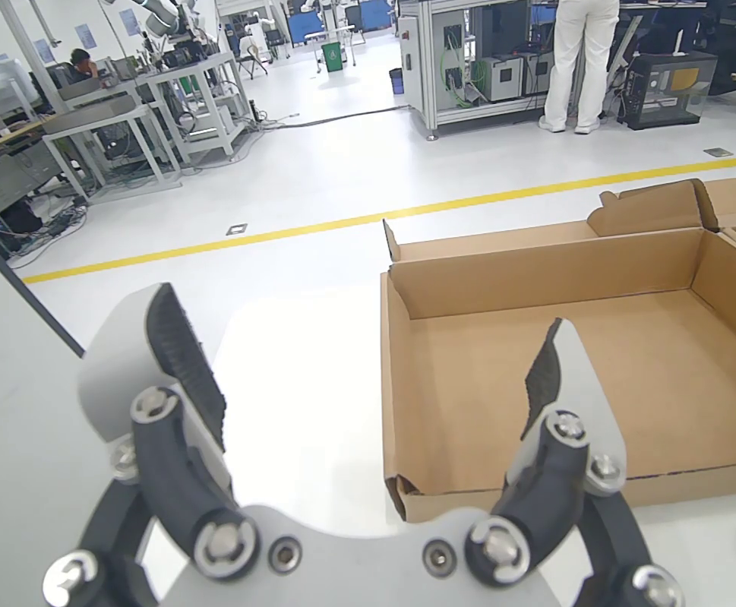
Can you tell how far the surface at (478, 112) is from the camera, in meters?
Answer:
I'd say 2.748 meters.
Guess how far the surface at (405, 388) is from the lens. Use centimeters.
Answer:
Depth: 28.1 centimeters.
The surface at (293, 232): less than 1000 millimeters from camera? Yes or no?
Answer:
No
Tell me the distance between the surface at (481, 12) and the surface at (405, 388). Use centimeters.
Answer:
Around 332.7 centimeters, point to point.
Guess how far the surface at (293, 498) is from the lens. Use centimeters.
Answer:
28.3 centimeters or so.
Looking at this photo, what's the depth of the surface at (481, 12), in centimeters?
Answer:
Approximately 261.1 centimeters.
